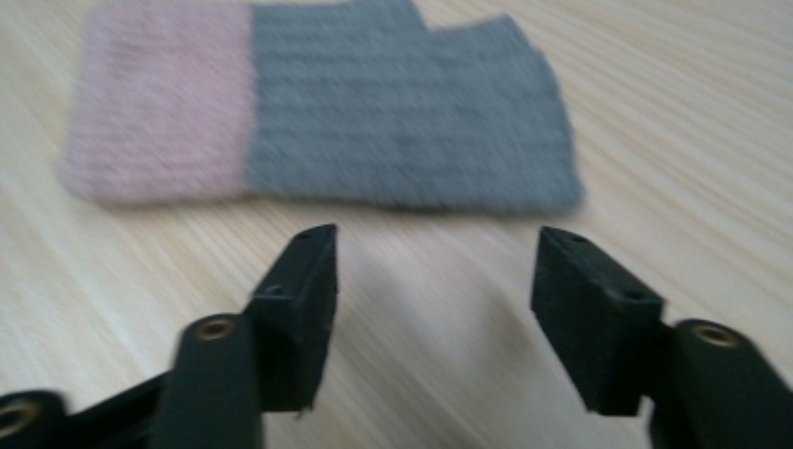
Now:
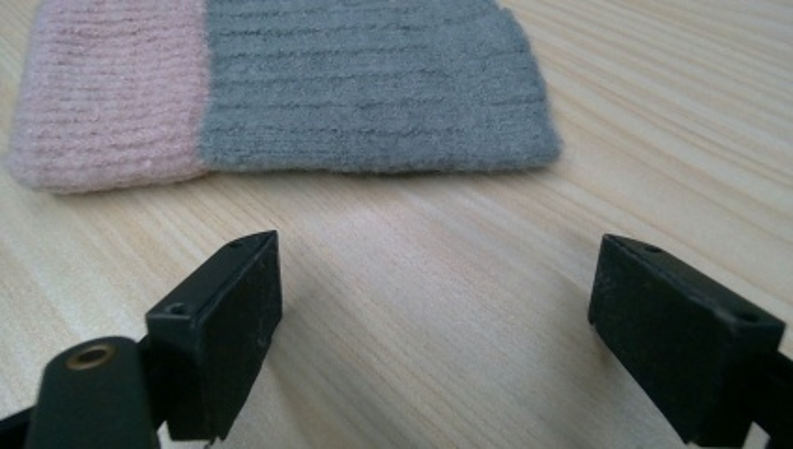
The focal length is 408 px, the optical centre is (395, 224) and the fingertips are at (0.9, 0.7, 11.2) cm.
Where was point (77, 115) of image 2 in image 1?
[129, 130]
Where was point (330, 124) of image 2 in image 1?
[369, 156]
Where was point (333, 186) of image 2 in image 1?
[369, 217]
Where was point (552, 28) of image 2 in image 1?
[582, 72]
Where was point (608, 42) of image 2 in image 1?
[634, 90]
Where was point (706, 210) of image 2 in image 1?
[712, 265]
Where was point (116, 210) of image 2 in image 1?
[160, 226]
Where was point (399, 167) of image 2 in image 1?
[432, 204]
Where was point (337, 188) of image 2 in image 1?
[372, 220]
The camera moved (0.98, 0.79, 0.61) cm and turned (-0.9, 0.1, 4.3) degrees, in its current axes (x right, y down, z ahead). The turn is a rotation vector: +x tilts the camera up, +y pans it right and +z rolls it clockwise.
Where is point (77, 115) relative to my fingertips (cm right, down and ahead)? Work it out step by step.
In image 1: (129, 130)
Lens distortion: small
With the camera's turn undone = (129, 130) rotated by (0.9, -0.1, -4.3) degrees = (121, 143)
Disparity in x = 121 - 77 = 44 px
Pixels from centre = 121 - 395 = -274 px
Depth = (focal length * move right - pixels from centre * move ahead) / disparity = (408 * 0.98 - (-274) * 0.61) / 44 = (399.84 - (-167.14)) / 44 = 566.98 / 44 = 12.9 cm
Right of the camera ~ -10.2 cm
Down from the camera ~ -3.5 cm
From the fingertips = (right, down, depth) - fingertips = (-10.2, -3.5, 12.9) - (0.9, 0.7, 11.2) = (-11.1, -4.2, 1.7) cm
Between the fingers? no
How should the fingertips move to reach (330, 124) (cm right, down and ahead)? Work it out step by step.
In image 1: (369, 156)
Lens distortion: small
With the camera's turn undone = (369, 156) rotated by (0.9, -0.1, -4.3) degrees = (363, 152)
Disparity in x = 363 - 330 = 33 px
Pixels from centre = 363 - 395 = -32 px
Depth = (focal length * move right - pixels from centre * move ahead) / disparity = (408 * 0.98 - (-32) * 0.61) / 33 = (399.84 - (-19.52)) / 33 = 419.36 / 33 = 12.7 cm
Right of the camera = (x - centre x) * depth / focal length = (330 - 395) * 12.7 / 408 = -2.0 cm
Down from the camera = (y - centre y) * depth / focal length = (124 - 224) * 12.7 / 408 = -3.1 cm
From the fingertips = (right, down, depth) - fingertips = (-2.0, -3.1, 12.7) - (0.9, 0.7, 11.2) = (-2.9, -3.8, 1.5) cm
Between the fingers? no
